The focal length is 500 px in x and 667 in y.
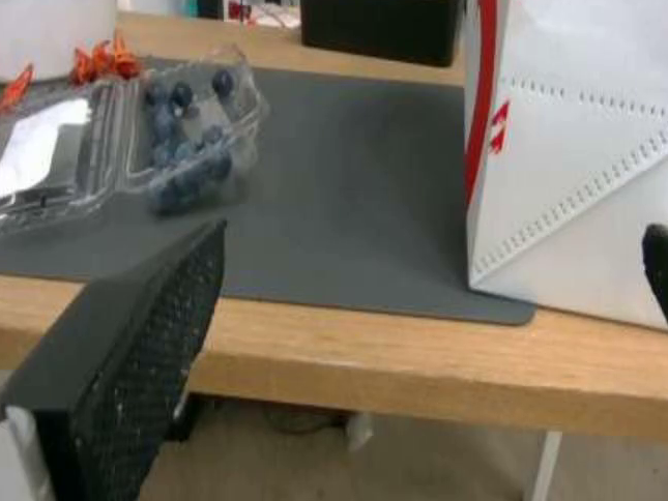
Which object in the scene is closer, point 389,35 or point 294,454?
point 389,35

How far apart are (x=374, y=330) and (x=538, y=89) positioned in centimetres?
11.5

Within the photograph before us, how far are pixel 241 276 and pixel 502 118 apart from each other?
0.512ft

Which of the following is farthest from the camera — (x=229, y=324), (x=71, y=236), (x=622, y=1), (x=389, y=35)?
(x=389, y=35)

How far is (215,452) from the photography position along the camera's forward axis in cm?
128.8

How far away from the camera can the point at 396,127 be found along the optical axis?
0.48m

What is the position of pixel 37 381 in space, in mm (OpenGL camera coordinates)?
(-42, -14, -77)

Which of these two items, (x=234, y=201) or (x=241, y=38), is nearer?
(x=234, y=201)

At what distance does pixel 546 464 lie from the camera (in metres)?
1.10

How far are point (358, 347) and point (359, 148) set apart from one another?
0.776ft

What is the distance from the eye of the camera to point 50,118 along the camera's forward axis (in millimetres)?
403

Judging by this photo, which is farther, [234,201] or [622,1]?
[234,201]

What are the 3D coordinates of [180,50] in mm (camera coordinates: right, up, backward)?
(-204, 202, -683)

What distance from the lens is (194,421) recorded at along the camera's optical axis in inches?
53.26

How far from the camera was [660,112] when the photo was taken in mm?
204

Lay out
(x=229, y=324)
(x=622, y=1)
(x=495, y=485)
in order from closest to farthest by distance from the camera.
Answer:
(x=622, y=1)
(x=229, y=324)
(x=495, y=485)

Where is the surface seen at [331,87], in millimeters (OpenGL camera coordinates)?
(-2, 142, -578)

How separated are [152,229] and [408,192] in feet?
0.59

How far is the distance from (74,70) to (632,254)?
53.8 centimetres

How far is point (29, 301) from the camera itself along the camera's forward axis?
27.4cm

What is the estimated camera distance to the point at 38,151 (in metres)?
0.37

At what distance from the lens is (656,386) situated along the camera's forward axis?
0.668ft

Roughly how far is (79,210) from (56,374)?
291 mm
